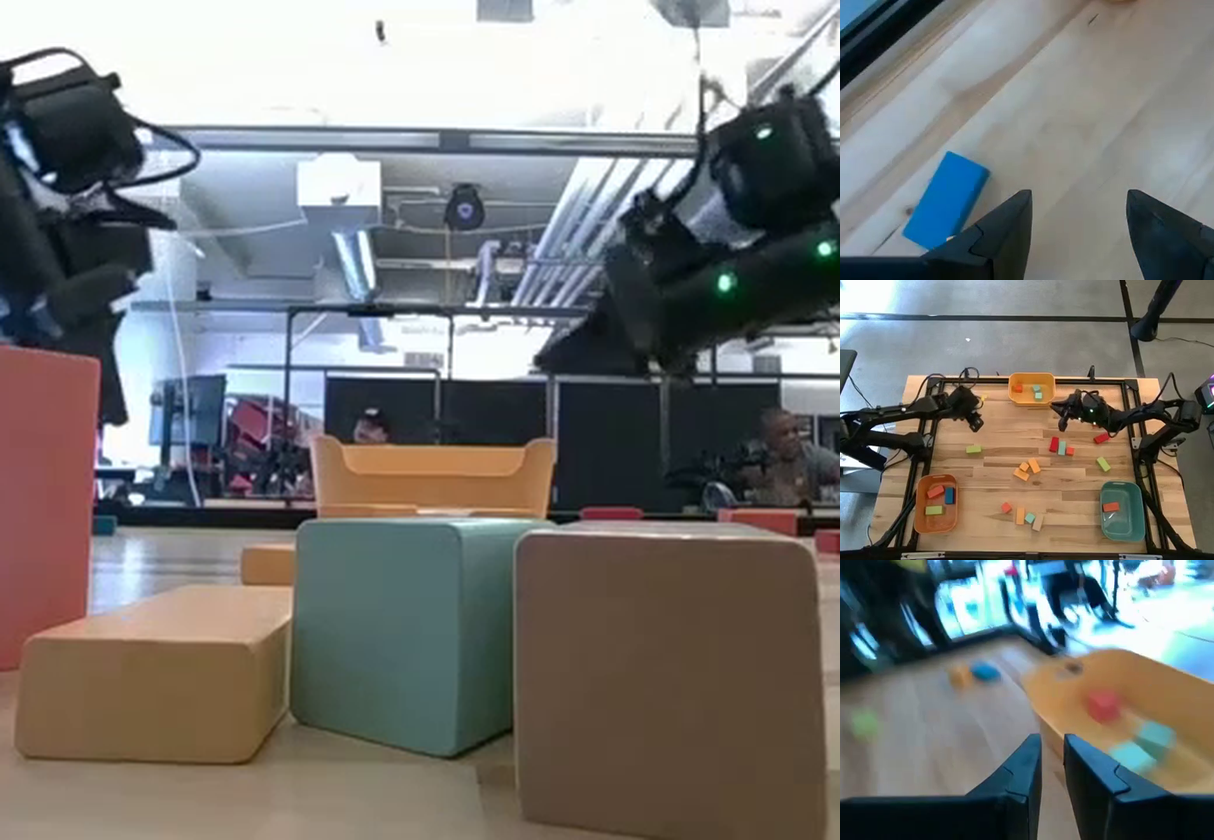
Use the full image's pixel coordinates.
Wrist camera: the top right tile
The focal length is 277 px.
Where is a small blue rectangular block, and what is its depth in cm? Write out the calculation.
Pixel: (946, 197)
Endpoints: (922, 246), (970, 160)
Size in the image = sqrt((970 - 922)**2 + (246 - 160)**2) = 98 px
Real size ~ 6.1 cm
Depth = focal length * real size / size in the image = 277 * 6.1 / 98 = 17.2 cm
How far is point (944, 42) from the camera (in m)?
0.222
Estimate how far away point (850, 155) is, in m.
0.203
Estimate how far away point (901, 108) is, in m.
0.210
